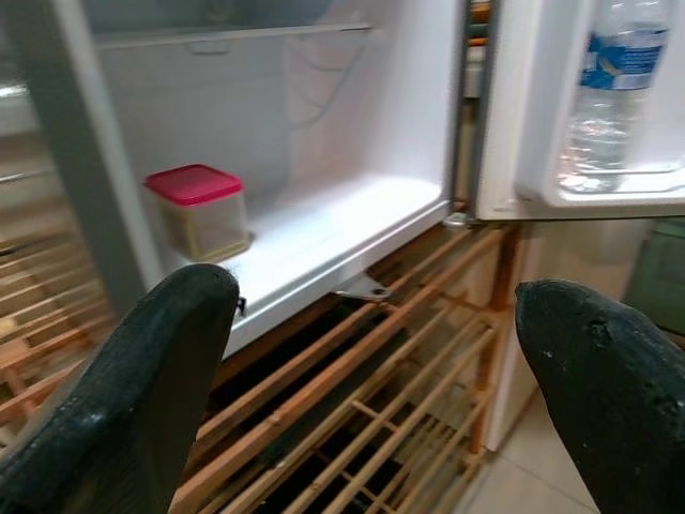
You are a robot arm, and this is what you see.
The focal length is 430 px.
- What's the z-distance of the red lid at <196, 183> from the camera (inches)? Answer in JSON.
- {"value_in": 15.4}
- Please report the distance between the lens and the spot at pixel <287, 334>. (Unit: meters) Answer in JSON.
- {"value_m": 0.375}
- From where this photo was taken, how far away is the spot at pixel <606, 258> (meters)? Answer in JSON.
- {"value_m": 0.987}
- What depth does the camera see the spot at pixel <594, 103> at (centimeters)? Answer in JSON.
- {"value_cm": 39.0}
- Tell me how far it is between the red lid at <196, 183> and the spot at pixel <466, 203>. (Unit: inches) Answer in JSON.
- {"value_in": 12.1}
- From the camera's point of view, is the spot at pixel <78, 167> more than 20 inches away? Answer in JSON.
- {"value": false}
